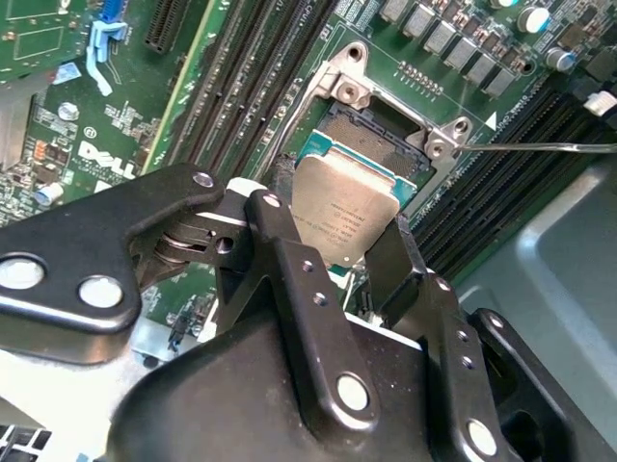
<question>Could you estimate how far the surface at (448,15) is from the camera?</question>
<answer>Around 140 millimeters.</answer>
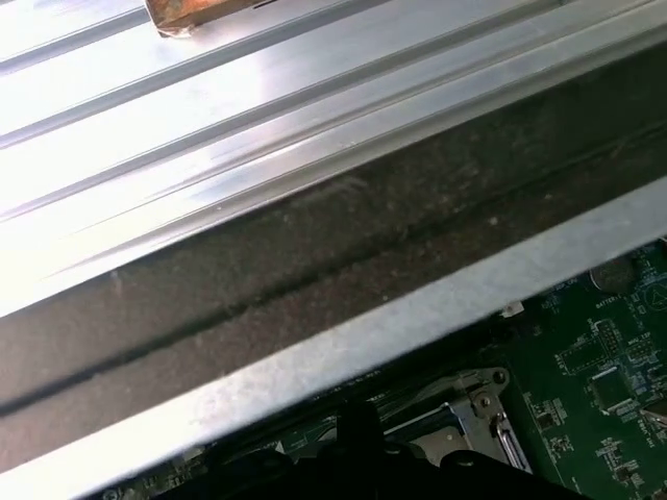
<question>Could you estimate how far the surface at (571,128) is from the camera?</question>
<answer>Around 41 millimeters.</answer>
